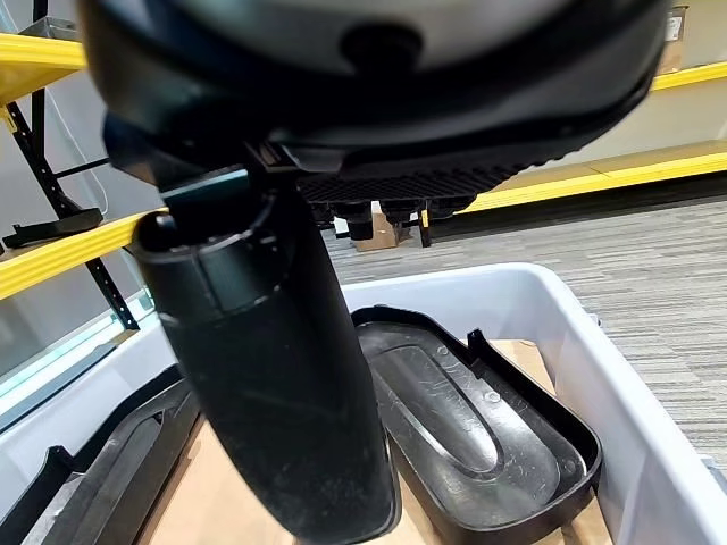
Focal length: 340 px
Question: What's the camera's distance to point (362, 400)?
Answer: Somewhere near 8.3 cm.

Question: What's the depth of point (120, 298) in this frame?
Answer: 114.7 cm.

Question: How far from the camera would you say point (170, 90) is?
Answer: Point (170, 90) sits about 4.6 cm away.

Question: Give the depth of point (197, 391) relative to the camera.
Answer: I'd estimate 6.9 cm.

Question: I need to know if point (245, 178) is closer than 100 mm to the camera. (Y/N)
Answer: Y

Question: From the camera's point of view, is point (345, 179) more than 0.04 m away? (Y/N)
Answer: Y

